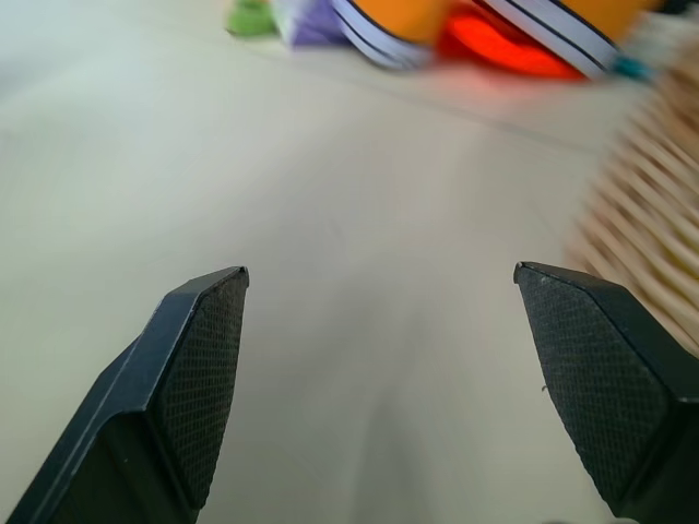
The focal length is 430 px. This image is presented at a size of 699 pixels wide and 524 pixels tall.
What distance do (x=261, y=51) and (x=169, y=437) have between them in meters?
0.39

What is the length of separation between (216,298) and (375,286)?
10.8cm

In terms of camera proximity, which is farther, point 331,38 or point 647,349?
point 331,38

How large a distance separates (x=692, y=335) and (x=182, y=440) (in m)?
0.16

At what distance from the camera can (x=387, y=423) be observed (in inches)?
5.58

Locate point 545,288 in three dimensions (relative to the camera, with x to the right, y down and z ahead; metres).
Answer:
(0.042, 0.006, 0.089)

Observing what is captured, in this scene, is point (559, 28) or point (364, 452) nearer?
point (364, 452)

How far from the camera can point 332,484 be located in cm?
12.7

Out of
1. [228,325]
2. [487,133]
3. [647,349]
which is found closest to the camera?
[647,349]

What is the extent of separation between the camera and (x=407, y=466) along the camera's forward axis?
0.13 meters

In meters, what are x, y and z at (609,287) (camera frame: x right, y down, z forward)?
(0.047, 0.005, 0.075)

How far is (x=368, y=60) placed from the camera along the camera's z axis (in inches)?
14.60

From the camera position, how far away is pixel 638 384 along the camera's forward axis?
0.06 m

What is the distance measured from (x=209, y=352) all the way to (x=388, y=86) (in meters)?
0.31

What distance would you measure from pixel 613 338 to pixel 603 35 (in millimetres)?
374

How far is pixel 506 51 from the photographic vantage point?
1.129 ft

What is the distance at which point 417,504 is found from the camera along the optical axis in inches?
4.91

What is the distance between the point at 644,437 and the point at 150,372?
0.232ft

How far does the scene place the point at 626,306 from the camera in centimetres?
7.0

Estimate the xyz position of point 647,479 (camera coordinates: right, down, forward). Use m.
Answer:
(0.044, 0.032, 0.061)

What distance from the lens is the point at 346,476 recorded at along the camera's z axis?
0.425 feet

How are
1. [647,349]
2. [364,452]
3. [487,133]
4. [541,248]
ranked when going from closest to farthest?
[647,349] → [364,452] → [541,248] → [487,133]

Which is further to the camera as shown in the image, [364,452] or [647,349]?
[364,452]
